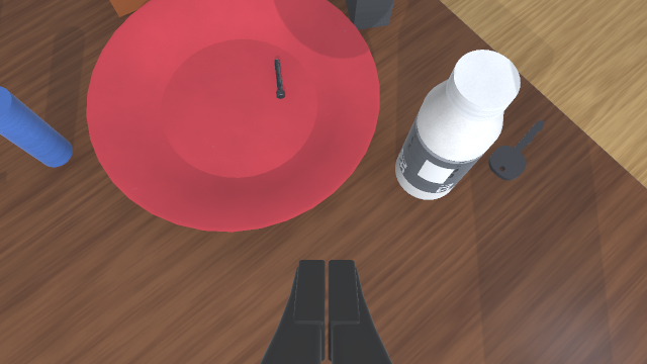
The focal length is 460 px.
Operator: Which is closest to the pincers, the bottle or the bolt?
Robot: The bottle
Operator: Hey, is the cylinder within 10 centimeters of your fingertips right now?
Robot: No
Operator: How much further along its pointing direction must the tool tip go to reach the level of the plate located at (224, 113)? Give it in cm.
Robot: 22 centimeters
